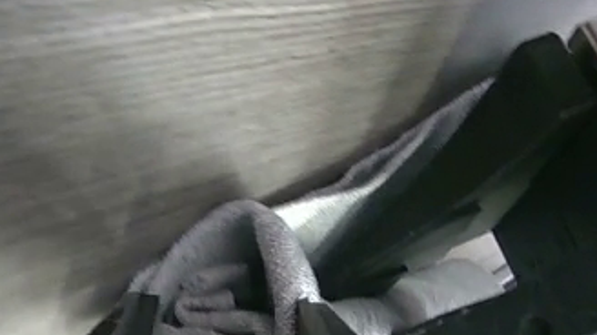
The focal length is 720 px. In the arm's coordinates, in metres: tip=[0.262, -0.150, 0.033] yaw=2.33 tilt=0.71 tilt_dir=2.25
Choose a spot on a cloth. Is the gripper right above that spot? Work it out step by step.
Cloth: at (230, 281)
Where the gripper would land: (159, 240)
Offset right in the picture ≈ 0.012 m
Offset up in the picture ≈ -0.017 m
Picture right, in the arm's axes = (cos(yaw), sin(yaw)) = (cos(2.33), sin(2.33)) = (-0.688, 0.725)
Picture up, in the arm's axes = (-sin(yaw), cos(yaw)) = (-0.725, -0.688)
Move = offset right × picture right + offset up × picture up = 0.012 × (-0.688, 0.725) + (-0.017) × (-0.725, -0.688) = (0.004, 0.020) m
New position = tip + move = (0.262, -0.150) + (0.004, 0.020) = (0.266, -0.130) m
Distance to move = √(0.004² + 0.020²) = 0.02040 m
Lined up (within 0.02 m)? 0.02040 ≥ 0.02, so no
